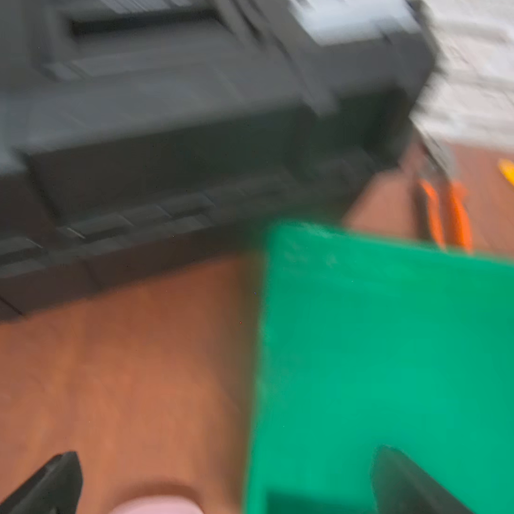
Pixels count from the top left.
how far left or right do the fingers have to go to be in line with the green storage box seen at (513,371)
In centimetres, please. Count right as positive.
26.8
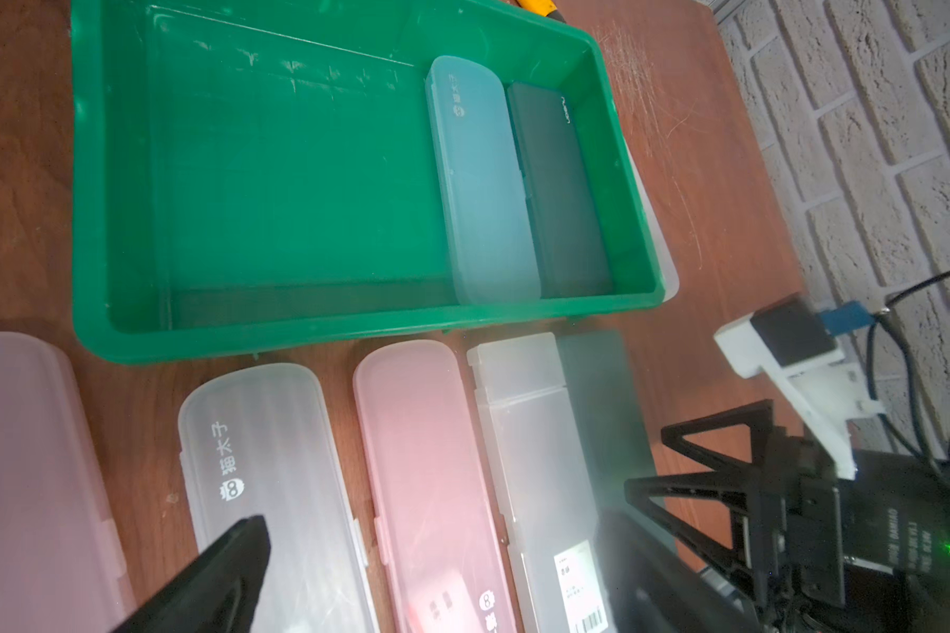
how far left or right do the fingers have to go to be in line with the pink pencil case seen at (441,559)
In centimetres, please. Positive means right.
0.4
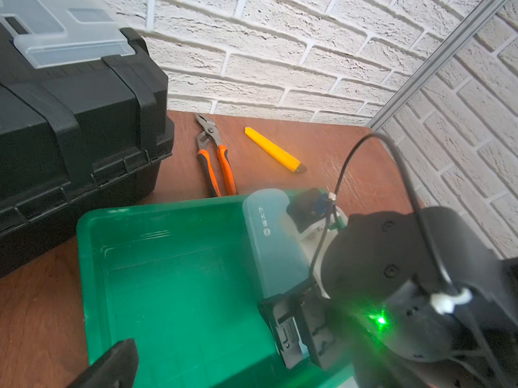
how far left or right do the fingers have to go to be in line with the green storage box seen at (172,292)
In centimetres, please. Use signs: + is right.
-9.4
